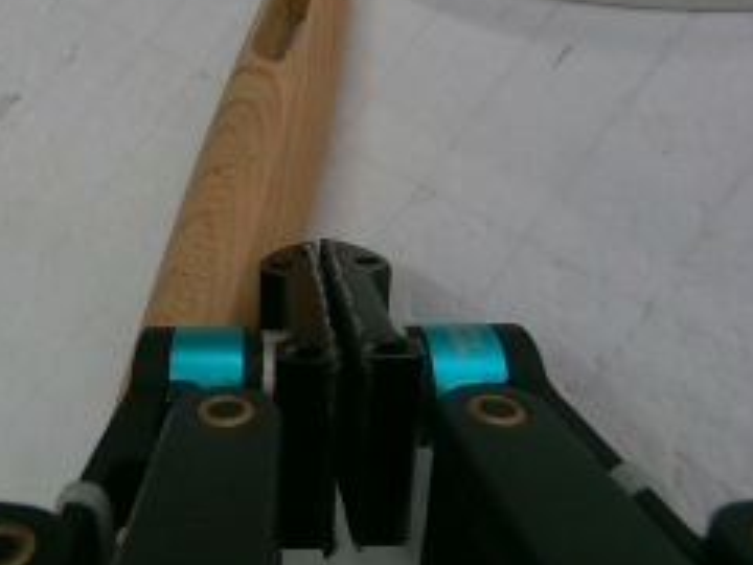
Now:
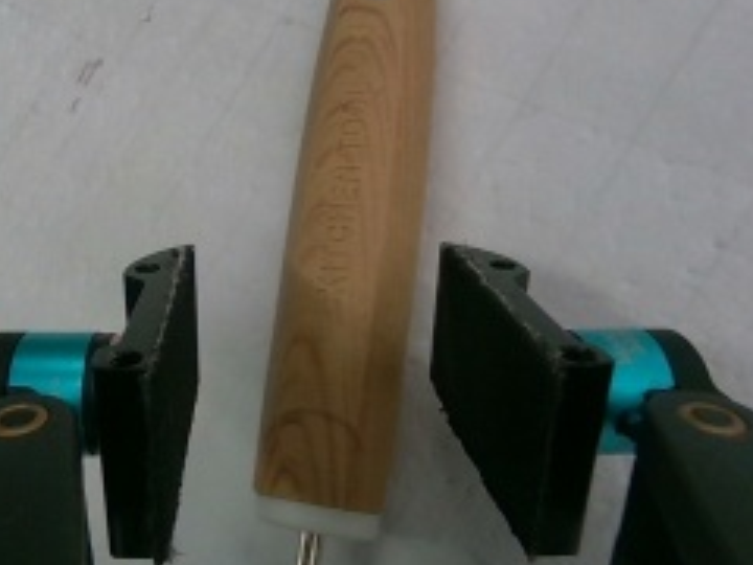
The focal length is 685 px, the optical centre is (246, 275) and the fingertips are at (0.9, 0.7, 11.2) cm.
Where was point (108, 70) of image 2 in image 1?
[23, 106]
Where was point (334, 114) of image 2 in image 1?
[206, 177]
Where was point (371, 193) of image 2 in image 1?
[226, 264]
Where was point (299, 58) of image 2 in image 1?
[206, 114]
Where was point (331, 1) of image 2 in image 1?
[236, 60]
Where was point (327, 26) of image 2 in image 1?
[227, 85]
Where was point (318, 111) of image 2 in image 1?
[196, 172]
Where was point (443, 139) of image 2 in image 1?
[336, 215]
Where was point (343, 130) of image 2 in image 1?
[211, 195]
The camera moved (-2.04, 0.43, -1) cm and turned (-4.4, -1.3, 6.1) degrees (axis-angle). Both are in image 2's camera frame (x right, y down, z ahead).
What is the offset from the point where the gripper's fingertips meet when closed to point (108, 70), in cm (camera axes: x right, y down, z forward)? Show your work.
In image 1: (23, 106)
Lens distortion: small
Without the rotation = (23, 106) rotated by (4.4, 1.3, -6.1) degrees = (16, 75)
Shift in x = 16 − 108 = -92 px
Pixels from centre = 16 − 246 = -230 px
Depth = (focal length × move right − pixels from centre × move ahead) ÷ shift = (685 × (-2.04) − (-230) × (-1)) ÷ (-92) = (-1397.4 − 230) ÷ (-92) = -1627.4 ÷ (-92) = 17.7 cm
Right of the camera = (x − centre x) × depth ÷ focal length = (108 − 246) × 17.7 ÷ 685 = -3.6 cm
Down from the camera = (y − centre y) × depth ÷ focal length = (70 − 275) × 17.7 ÷ 685 = -5.3 cm
Offset = (right, down, depth) − fingertips = (-3.6, -5.3, 17.7) − (0.9, 0.7, 11.2) = (-4.5, -6.0, 6.5) cm
Would the fingertips close on that exact spot? no
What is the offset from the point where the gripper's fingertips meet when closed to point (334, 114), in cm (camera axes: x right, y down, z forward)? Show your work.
In image 1: (206, 177)
Lens distortion: small
Without the rotation = (206, 177) rotated by (4.4, 1.3, -6.1) degrees = (208, 127)
Shift in x = 208 − 334 = -126 px
Pixels from centre = 208 − 246 = -38 px
Depth = (focal length × move right − pixels from centre × move ahead) ÷ shift = (685 × (-2.04) − (-38) × (-1)) ÷ (-126) = (-1397.4 − 38) ÷ (-126) = -1435.4 ÷ (-126) = 11.4 cm
Right of the camera = (x − centre x) × depth ÷ focal length = (334 − 246) × 11.4 ÷ 685 = 1.5 cm
Down from the camera = (y − centre y) × depth ÷ focal length = (114 − 275) × 11.4 ÷ 685 = -2.7 cm
Offset = (right, down, depth) − fingertips = (1.5, -2.7, 11.4) − (0.9, 0.7, 11.2) = (0.6, -3.4, 0.2) cm
Would the fingertips close on that exact spot? no
